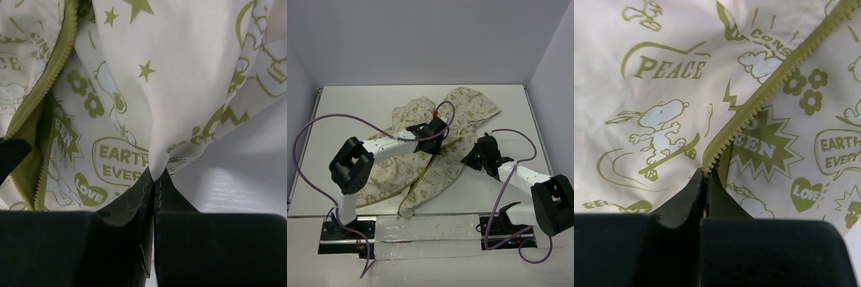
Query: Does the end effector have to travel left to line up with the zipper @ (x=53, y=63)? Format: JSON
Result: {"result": true}
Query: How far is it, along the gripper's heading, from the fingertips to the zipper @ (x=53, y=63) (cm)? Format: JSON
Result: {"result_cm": 4.4}
